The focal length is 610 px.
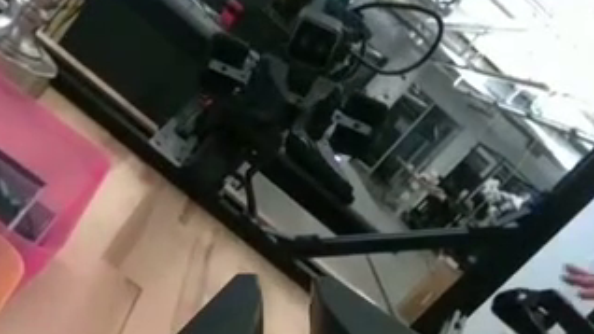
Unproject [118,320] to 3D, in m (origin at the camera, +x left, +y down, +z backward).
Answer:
(0.137, 0.117, -0.446)

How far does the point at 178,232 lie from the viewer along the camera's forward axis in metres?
0.669

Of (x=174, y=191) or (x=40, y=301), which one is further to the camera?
(x=174, y=191)

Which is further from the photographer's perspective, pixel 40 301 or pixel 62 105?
pixel 62 105

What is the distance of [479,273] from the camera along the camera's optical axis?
0.814 meters

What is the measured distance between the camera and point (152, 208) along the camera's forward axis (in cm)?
67.1

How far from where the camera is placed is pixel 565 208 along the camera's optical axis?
0.760 metres

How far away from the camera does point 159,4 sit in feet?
3.853

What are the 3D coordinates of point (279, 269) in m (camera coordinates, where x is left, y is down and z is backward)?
(0.027, 0.139, -0.814)

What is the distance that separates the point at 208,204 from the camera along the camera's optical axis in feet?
2.620

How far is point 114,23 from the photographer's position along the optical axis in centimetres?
120.6

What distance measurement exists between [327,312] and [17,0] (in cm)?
68.3

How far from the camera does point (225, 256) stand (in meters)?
0.715

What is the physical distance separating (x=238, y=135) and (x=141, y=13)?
544mm

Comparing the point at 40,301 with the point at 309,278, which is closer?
the point at 40,301

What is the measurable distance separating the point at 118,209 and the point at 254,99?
7.02 inches

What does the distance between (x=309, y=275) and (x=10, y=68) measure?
452mm

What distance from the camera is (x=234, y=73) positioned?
23.71 inches

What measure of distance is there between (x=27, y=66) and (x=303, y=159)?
62.1cm

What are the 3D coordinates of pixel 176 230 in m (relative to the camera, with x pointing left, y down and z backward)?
(0.139, 0.072, -0.674)

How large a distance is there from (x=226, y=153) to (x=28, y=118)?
33.2 centimetres
